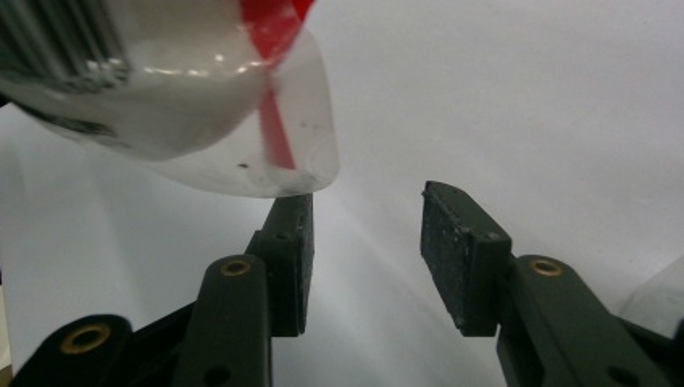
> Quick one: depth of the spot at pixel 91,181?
About 23.4 centimetres
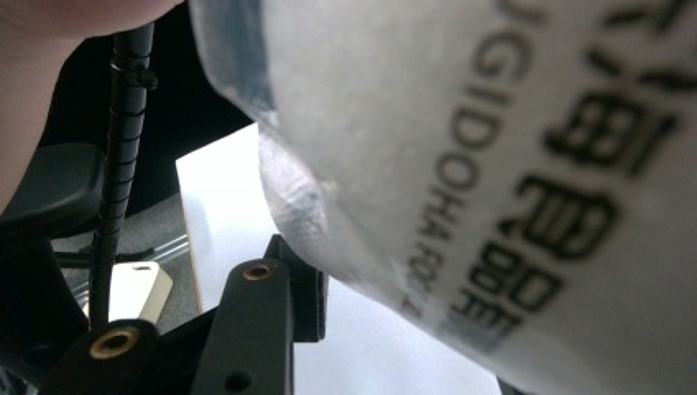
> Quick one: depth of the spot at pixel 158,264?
About 125.3 centimetres
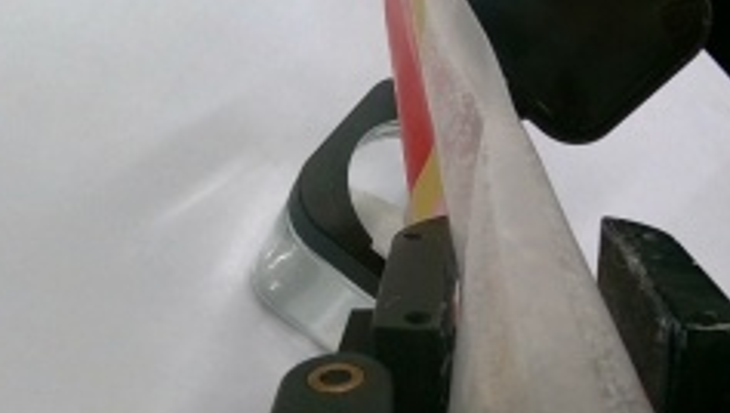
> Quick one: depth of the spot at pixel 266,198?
About 29.4 centimetres
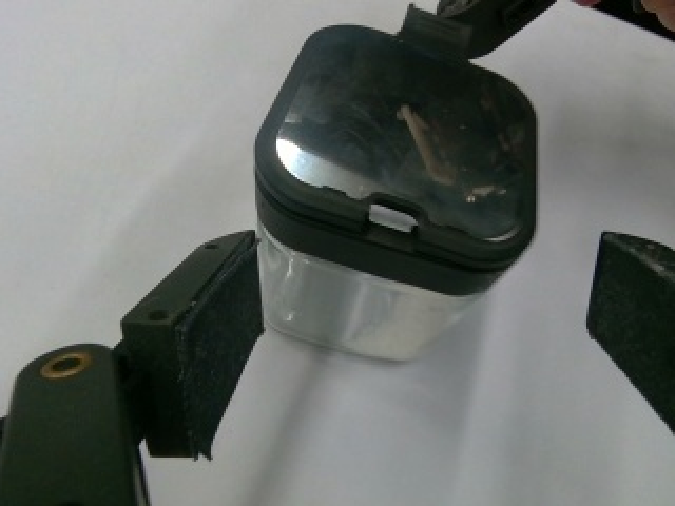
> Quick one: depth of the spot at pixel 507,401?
About 18.0 centimetres
